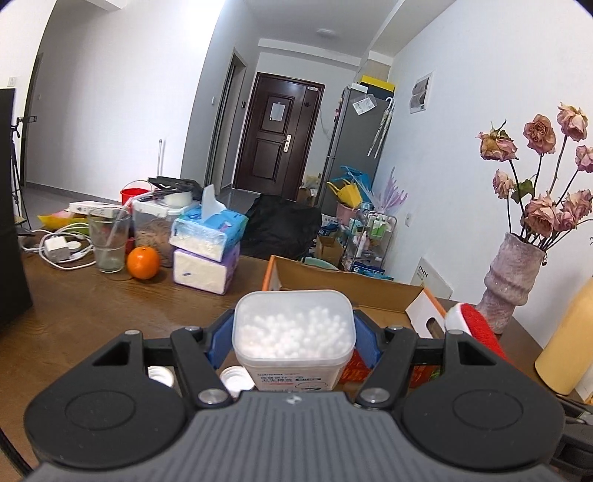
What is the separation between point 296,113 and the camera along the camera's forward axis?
4.321 m

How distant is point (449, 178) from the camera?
4.598ft

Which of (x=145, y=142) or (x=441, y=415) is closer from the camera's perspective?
(x=441, y=415)

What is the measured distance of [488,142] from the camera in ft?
1.162

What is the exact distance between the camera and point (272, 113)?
4330 mm

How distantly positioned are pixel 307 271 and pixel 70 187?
360.9 centimetres

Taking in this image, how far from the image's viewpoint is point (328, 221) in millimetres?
3032

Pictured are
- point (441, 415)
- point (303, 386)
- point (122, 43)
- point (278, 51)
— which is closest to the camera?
point (441, 415)

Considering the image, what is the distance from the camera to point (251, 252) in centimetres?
159.0

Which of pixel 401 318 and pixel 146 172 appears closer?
pixel 401 318

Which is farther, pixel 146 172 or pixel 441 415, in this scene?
pixel 146 172

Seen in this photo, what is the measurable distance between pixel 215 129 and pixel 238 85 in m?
0.917

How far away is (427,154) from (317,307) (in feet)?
6.492

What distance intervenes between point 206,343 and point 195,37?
118.64 inches

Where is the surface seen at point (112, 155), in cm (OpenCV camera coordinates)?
(-200.7, -101.3, 244.6)

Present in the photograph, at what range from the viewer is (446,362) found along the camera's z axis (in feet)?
0.236

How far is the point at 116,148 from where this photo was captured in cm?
242.4

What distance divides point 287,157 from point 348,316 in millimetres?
4732

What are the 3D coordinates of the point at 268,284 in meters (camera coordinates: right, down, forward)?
(-0.041, 0.057, 0.423)

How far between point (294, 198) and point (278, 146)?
0.936 metres

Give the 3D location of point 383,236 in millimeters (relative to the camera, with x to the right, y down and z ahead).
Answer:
(685, -82, 2085)

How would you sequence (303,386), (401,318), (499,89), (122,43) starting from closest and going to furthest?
1. (303,386)
2. (401,318)
3. (499,89)
4. (122,43)

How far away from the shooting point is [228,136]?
12.502 feet
